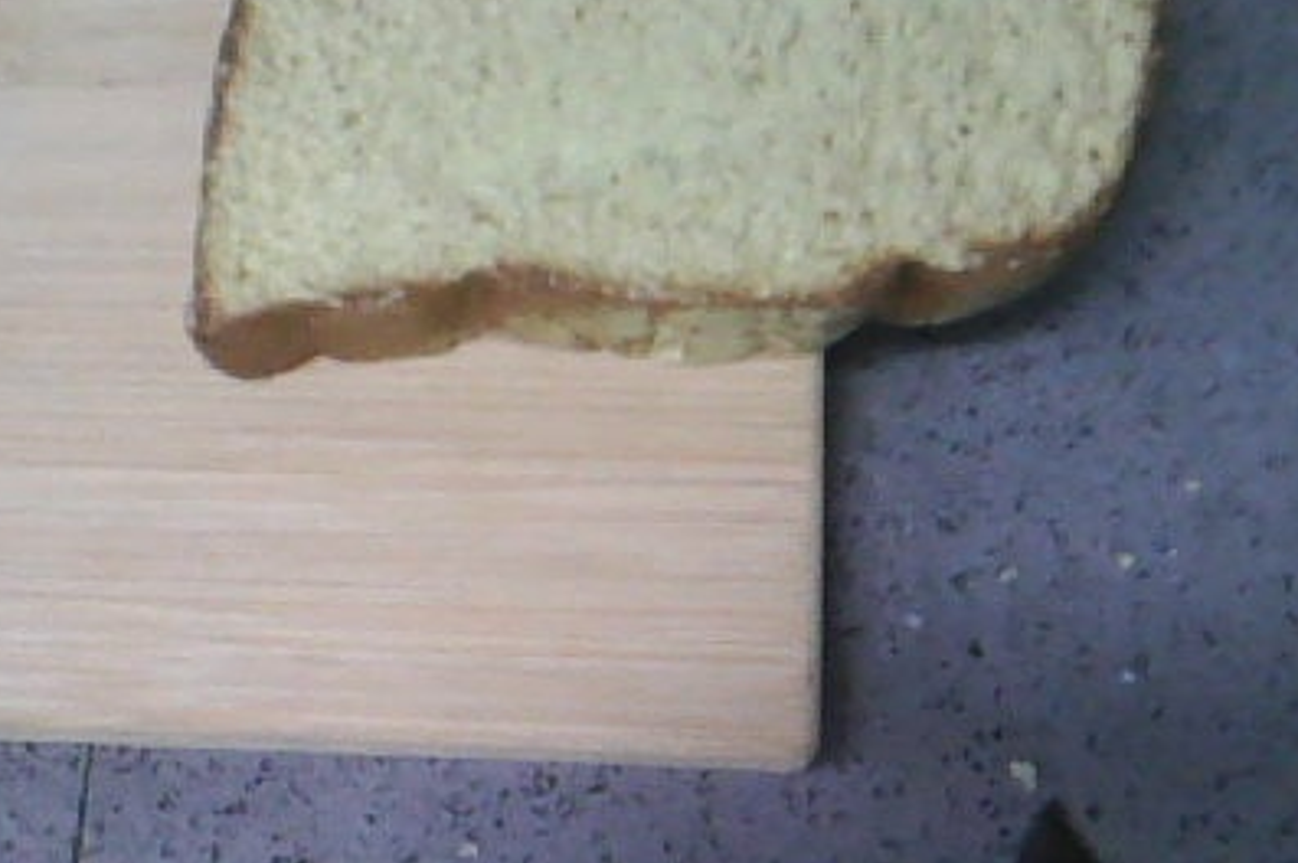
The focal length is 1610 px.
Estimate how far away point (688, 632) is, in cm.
23.4
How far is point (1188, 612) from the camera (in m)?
0.24
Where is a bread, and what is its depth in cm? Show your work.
Position in the image: (701, 89)
Edges: (217, 98), (1142, 98)
Span in pixels = 1142 - 217 = 925 px
Real span ≈ 13.6 cm
Distance from the camera = focal length * real span / span in pixels = 1610 * 13.6 / 925 = 23.7 cm
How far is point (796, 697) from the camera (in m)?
0.23
